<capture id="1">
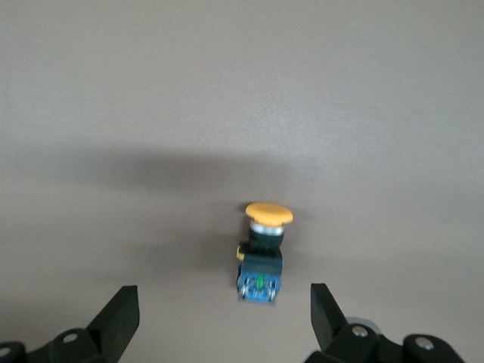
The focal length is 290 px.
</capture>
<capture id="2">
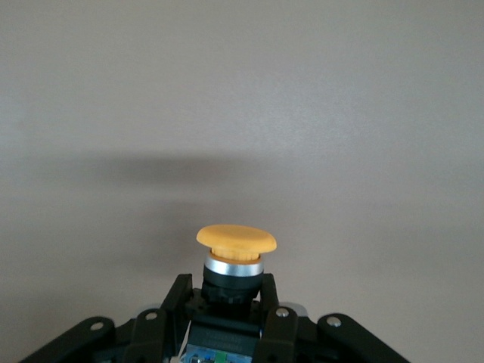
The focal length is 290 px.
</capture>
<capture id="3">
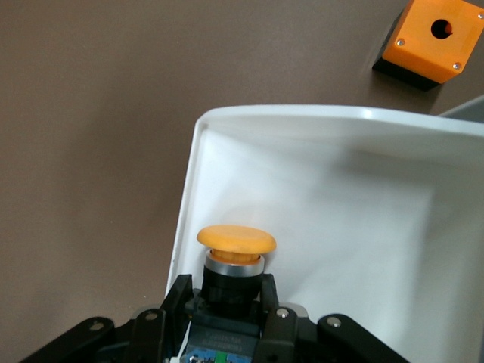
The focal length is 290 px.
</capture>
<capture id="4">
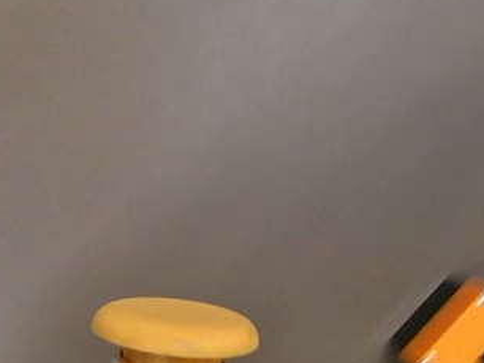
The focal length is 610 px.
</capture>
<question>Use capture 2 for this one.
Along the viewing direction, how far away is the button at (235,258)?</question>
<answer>14.6 cm</answer>
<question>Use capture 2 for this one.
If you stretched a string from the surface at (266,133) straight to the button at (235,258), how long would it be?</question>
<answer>17.6 cm</answer>
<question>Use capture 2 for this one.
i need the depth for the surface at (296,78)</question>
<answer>28.9 cm</answer>
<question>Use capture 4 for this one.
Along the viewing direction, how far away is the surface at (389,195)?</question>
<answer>47.8 cm</answer>
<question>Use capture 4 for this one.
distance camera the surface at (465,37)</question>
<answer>48.2 cm</answer>
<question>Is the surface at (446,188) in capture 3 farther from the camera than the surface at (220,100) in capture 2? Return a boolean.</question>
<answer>false</answer>
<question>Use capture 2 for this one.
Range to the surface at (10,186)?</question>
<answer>30.0 cm</answer>
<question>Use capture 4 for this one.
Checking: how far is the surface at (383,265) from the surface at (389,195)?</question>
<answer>5.4 cm</answer>
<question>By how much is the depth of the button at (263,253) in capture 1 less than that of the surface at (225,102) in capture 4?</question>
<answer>22.9 cm</answer>
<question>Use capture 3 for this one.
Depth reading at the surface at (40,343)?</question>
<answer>39.1 cm</answer>
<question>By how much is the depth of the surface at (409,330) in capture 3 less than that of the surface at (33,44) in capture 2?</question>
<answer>11.3 cm</answer>
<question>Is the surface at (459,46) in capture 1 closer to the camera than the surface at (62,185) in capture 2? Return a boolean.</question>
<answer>true</answer>
